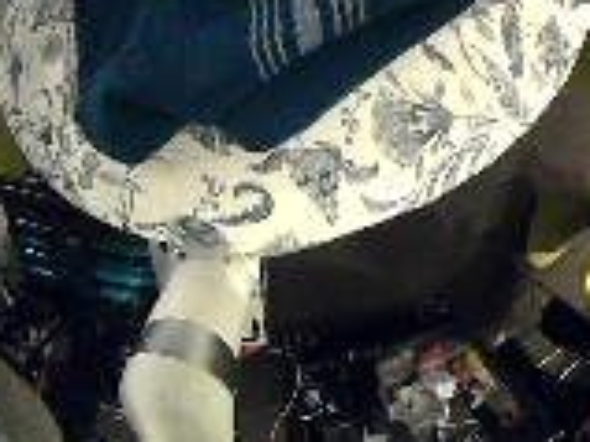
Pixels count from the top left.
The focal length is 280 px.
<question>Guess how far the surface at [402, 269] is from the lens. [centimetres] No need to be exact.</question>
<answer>123 cm</answer>
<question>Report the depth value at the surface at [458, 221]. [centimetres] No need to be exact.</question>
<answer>114 cm</answer>
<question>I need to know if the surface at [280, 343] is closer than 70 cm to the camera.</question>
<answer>No</answer>
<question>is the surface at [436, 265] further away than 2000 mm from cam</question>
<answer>No</answer>
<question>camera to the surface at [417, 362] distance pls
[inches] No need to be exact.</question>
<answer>42 in</answer>
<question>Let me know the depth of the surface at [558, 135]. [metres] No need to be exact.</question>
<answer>0.94 m</answer>
